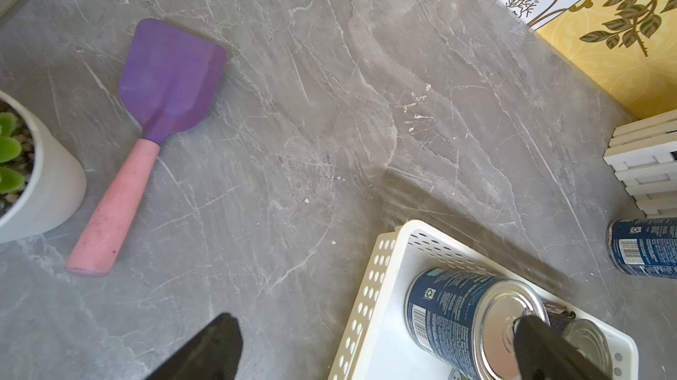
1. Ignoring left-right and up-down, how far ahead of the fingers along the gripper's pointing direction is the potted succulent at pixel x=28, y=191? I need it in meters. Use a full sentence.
The approach depth from the fingertips to the potted succulent at pixel x=28, y=191 is about 0.071 meters.
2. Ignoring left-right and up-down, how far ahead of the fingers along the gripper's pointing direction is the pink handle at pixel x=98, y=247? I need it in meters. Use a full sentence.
The approach depth from the fingertips to the pink handle at pixel x=98, y=247 is about 0.098 meters.
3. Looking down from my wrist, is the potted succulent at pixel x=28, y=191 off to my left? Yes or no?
yes
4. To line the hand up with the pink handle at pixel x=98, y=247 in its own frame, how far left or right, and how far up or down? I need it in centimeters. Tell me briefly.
Move the gripper 19.6 centimeters left and 5.4 centimeters down.
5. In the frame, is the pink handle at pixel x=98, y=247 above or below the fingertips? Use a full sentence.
The pink handle at pixel x=98, y=247 appears above the fingertips in the frame.
